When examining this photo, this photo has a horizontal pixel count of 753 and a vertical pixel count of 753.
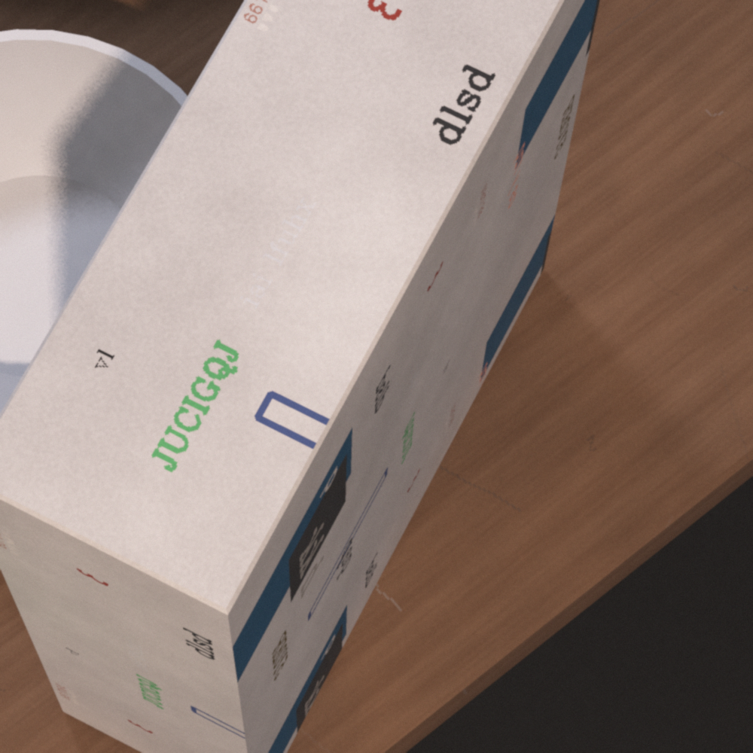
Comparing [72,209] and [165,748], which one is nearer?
[165,748]

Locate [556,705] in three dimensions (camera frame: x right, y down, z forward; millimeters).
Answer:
(107, 196, 1618)

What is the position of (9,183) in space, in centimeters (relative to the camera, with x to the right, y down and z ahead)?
(-10.1, -5.3, 75.0)

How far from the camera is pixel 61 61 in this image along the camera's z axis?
730 mm

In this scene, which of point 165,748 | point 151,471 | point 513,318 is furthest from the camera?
point 513,318

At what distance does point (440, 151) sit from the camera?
1.742 ft

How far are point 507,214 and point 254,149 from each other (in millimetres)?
101

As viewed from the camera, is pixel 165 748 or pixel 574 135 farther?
pixel 574 135

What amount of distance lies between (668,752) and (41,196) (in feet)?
3.089

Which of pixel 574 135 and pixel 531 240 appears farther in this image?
pixel 574 135

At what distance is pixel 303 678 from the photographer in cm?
66.2

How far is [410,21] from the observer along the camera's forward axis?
0.540 m

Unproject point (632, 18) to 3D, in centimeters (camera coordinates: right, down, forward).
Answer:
(7.3, -10.2, 77.4)

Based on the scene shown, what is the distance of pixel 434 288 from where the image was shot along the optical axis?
1.835ft

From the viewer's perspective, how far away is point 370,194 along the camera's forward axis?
52.8 centimetres

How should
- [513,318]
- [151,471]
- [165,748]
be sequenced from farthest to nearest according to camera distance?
[513,318], [165,748], [151,471]

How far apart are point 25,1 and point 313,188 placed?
0.269 meters

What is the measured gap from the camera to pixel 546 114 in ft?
1.965

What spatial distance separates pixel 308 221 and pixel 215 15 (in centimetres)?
25.9

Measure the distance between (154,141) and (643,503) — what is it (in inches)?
6.45

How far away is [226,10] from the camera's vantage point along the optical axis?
0.773 meters

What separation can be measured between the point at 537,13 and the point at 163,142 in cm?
7.9

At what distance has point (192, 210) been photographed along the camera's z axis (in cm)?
52.6
